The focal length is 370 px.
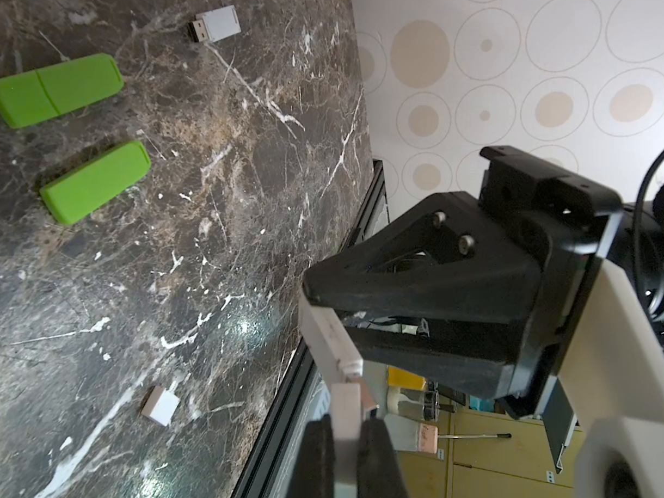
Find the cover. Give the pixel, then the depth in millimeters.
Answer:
(345,410), 94 millimeters

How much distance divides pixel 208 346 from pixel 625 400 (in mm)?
247

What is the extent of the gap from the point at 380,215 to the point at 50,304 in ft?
2.051

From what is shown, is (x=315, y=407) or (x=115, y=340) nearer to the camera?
(x=115, y=340)

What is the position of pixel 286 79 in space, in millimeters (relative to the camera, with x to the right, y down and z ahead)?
(-47, -165, 373)

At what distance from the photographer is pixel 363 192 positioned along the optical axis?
0.644 metres

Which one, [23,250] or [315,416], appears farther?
[315,416]

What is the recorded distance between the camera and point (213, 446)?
11.30 inches

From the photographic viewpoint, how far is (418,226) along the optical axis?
0.162 m

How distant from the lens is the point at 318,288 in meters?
0.137

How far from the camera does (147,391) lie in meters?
0.228

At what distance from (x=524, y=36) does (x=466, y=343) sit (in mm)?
613

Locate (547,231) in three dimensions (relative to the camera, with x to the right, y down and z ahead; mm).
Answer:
(73, -6, 121)

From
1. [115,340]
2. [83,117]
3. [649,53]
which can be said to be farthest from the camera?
[649,53]

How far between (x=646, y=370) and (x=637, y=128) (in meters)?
0.692

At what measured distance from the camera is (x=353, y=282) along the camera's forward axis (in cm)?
13.7

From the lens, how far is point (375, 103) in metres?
0.704

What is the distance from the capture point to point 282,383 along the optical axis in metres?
0.385
